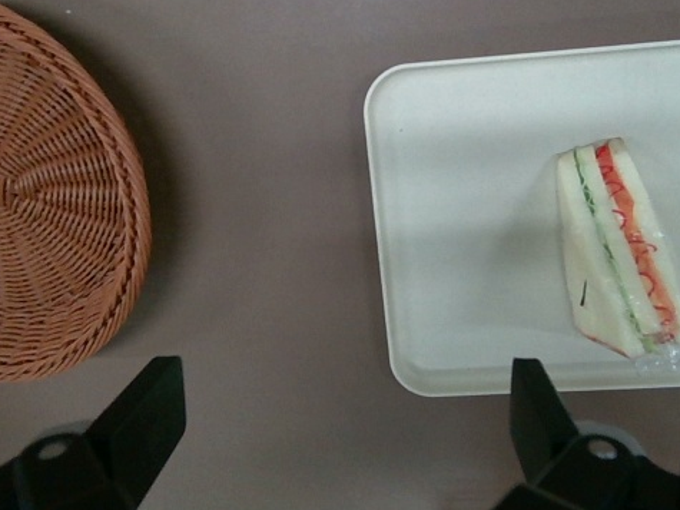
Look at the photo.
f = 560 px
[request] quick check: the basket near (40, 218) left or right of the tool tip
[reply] left
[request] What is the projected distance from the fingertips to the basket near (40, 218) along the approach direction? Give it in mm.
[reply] 271 mm
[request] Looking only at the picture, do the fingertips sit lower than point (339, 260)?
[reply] yes
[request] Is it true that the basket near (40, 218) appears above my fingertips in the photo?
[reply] yes
